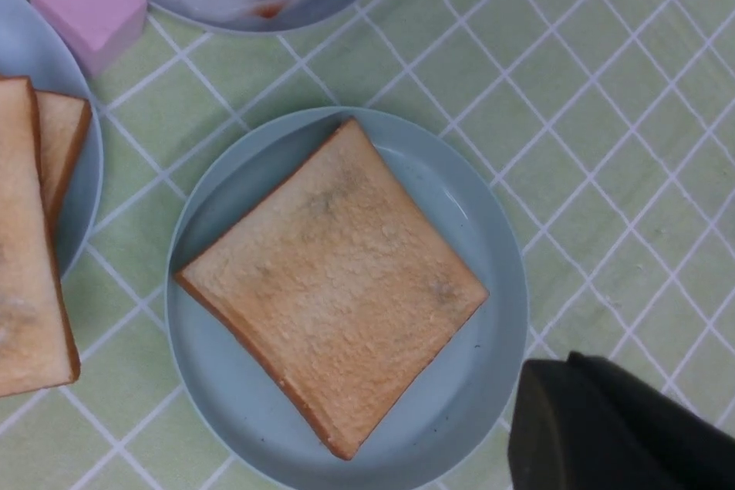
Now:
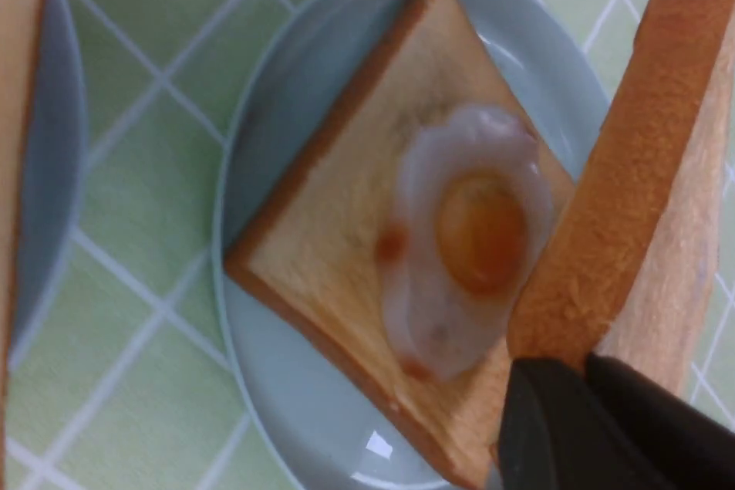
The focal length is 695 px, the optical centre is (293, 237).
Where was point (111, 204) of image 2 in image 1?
[120, 240]
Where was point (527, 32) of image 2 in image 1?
[432, 154]
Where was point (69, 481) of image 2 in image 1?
[70, 394]
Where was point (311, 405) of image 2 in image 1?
[236, 384]
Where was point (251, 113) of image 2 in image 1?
[207, 192]
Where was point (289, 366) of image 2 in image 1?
[223, 355]
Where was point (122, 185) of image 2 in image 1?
[128, 230]
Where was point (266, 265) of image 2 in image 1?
[195, 276]
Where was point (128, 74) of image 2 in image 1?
[141, 169]
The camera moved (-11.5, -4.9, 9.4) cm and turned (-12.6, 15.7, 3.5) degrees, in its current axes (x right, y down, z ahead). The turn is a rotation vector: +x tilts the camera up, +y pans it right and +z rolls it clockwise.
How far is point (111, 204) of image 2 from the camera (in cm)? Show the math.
Same point in image 1: (120, 240)
Lens distortion: small
Without the rotation = (120, 240) rotated by (12.6, -15.7, -3.5) degrees = (-115, 94)
Disparity in x = -115 - 111 = -226 px
Pixels from centre = -115 - 293 = -408 px
Depth = (focal length × move right - pixels from centre × move ahead) / disparity = (695 × (-11.5) - (-408) × 9.4) / (-226) = (-7992.5 - (-3835.2)) / (-226) = -4157.3 / (-226) = 18.4 cm
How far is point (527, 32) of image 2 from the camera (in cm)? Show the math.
Same point in image 1: (432, 154)
Lens distortion: small
Without the rotation = (432, 154) rotated by (12.6, -15.7, -3.5) degrees = (231, -9)
Disparity in x = 231 - 527 = -296 px
Pixels from centre = 231 - 293 = -62 px
Depth = (focal length × move right - pixels from centre × move ahead) / disparity = (695 × (-11.5) - (-62) × 9.4) / (-296) = (-7992.5 - (-582.8)) / (-296) = -7409.7 / (-296) = 25.0 cm
